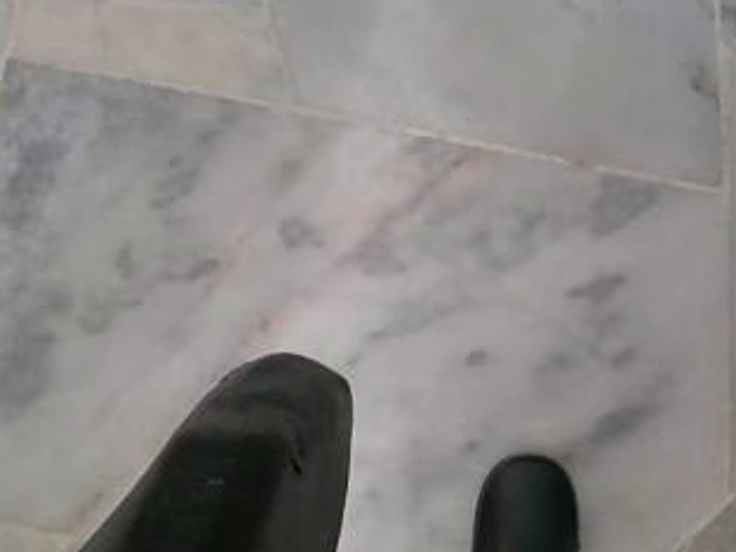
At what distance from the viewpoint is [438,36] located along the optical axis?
2.139ft

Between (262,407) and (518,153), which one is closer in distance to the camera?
(262,407)

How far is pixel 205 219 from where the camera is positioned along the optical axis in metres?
0.659

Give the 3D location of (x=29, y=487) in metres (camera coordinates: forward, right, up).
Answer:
(0.657, -0.221, -0.141)

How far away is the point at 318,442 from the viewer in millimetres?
86

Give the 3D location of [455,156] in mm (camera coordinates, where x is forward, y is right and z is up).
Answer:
(643, 59, 79)

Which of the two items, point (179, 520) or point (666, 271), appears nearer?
point (179, 520)

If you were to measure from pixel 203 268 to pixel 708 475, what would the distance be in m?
0.363

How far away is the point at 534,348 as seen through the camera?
62.3 cm

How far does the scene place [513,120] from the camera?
64.1 cm

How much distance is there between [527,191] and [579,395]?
14.1 centimetres

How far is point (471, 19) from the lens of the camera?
651 mm

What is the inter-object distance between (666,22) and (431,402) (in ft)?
0.994

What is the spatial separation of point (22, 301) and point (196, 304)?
0.115 m

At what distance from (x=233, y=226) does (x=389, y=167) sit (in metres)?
0.110

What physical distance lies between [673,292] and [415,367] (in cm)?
18.0

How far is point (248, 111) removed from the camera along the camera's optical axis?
662mm

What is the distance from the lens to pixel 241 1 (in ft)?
2.195

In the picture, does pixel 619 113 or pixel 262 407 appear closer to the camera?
pixel 262 407

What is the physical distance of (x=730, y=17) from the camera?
0.631m

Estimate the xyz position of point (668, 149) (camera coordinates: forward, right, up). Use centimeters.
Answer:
(62.7, 20.2, 8.6)
